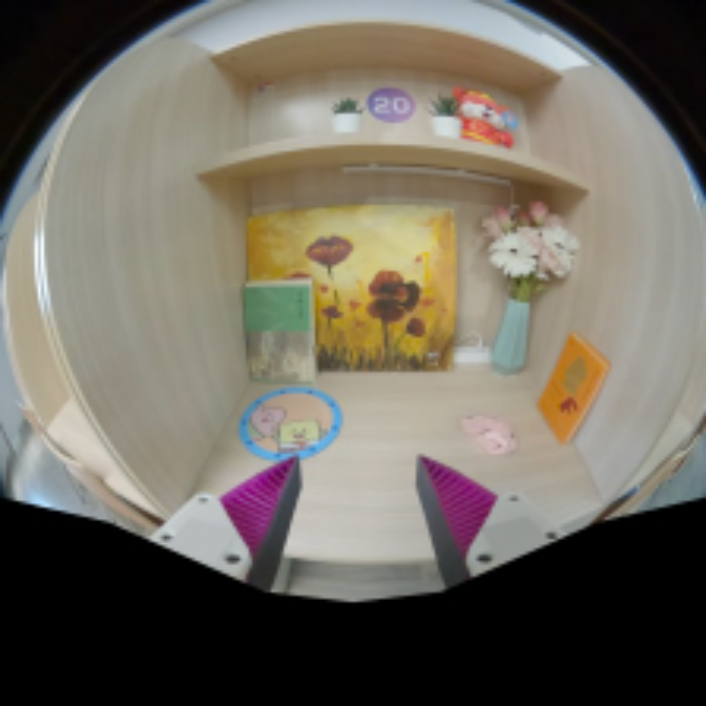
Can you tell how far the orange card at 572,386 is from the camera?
Maybe 41 cm.
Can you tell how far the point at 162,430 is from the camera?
Maybe 33 cm.
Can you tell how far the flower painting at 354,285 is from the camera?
Maybe 62 cm.
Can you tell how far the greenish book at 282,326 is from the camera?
Maybe 62 cm.
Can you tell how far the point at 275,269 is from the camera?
Maybe 63 cm.
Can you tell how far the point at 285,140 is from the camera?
Maybe 33 cm.
